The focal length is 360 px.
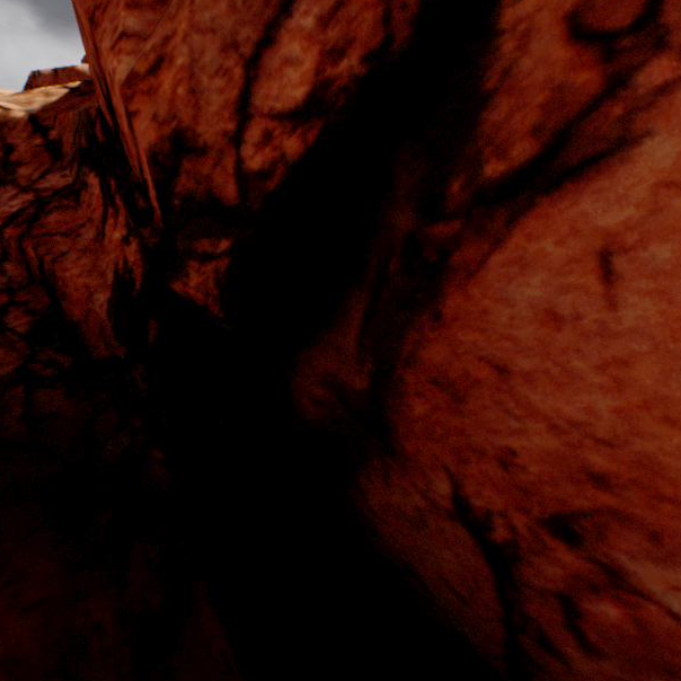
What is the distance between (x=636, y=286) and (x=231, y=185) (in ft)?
13.9

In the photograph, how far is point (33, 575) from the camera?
3540 mm

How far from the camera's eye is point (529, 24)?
10.3ft

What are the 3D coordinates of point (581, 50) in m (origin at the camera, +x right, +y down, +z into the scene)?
(1.95, -2.33, 2.91)

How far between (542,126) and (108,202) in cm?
611

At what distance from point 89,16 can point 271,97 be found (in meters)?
2.86

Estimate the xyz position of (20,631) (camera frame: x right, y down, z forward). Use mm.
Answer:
(-2721, 2495, 3086)

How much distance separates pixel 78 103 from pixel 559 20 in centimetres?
842

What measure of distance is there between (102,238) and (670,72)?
7.18 metres

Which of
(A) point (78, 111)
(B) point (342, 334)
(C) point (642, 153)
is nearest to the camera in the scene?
(C) point (642, 153)

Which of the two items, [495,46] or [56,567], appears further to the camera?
[56,567]

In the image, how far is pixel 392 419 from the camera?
4.89 metres

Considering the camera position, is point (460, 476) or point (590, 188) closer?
point (590, 188)

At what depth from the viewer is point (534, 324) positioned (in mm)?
3421

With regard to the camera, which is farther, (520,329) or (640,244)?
(520,329)

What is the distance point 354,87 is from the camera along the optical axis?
3484 mm

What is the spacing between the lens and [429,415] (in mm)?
4414

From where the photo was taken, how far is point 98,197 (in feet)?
19.9

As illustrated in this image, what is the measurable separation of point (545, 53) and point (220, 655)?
601 centimetres

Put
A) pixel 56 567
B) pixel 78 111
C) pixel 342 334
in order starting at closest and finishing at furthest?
pixel 56 567
pixel 342 334
pixel 78 111

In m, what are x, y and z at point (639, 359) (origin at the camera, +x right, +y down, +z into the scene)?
(2.45, 0.16, 2.90)

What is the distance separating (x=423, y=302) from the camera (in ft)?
14.0

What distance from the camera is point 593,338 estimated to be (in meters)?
3.10
